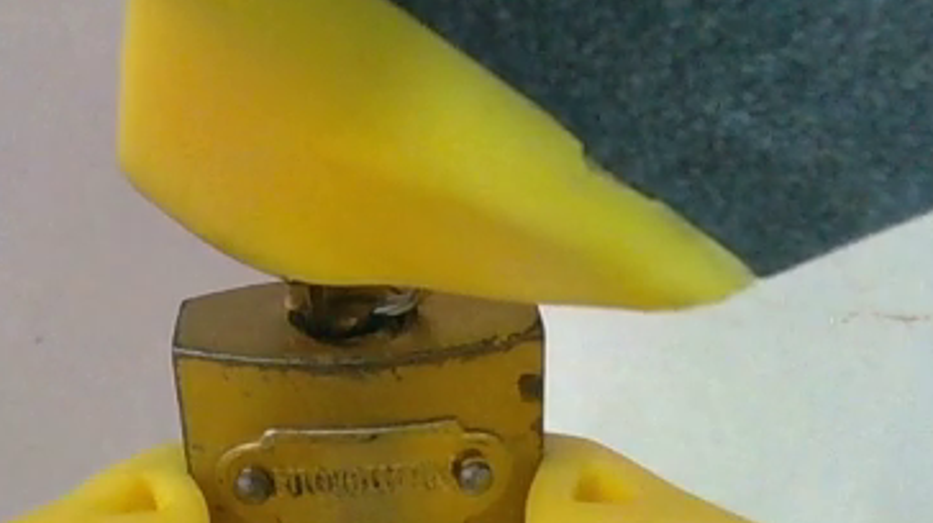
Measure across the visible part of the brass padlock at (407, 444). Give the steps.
Actual size ~ 2.9 cm
Opposite edges: (185, 444), (542, 444)
Size in the image = 542 - 185 = 357 px
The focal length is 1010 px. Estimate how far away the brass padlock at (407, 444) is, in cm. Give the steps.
Depth = focal length * actual size / size in the image = 1010 * 2.9 / 357 = 8.2 cm
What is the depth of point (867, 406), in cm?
18.8
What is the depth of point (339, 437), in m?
0.080
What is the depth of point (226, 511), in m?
0.081
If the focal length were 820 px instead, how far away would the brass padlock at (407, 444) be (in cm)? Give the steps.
Depth = focal length * actual size / size in the image = 820 * 2.9 / 357 = 6.7 cm
